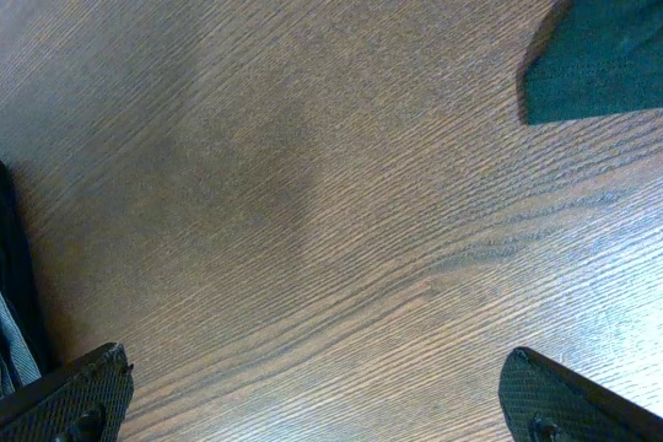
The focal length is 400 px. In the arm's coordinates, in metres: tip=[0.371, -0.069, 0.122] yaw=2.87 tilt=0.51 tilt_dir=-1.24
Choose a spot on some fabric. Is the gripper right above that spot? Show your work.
Fabric: pixel (623, 62)
Going straight down, the gripper lands at: (388, 278)
Gap right in the picture ≈ 0.107 m
Gap up in the picture ≈ 0.107 m
Picture right, in the arm's axes = (cos(yaw), sin(yaw)) = (cos(2.87), sin(2.87)) = (-0.963, 0.268)
Picture up, in the arm's axes = (-sin(yaw), cos(yaw)) = (-0.268, -0.963)
Move = gap right × picture right + gap up × picture up = 0.107 × (-0.963, 0.268) + 0.107 × (-0.268, -0.963) = (-0.132, -0.074) m
New position = tip + move = (0.371, -0.069) + (-0.132, -0.074) = (0.239, -0.143) m
Distance to move = √((-0.132)² + (-0.074)²) = 0.151 m
Lined up (within 0.02 m)? 0.151 ≥ 0.02, so no
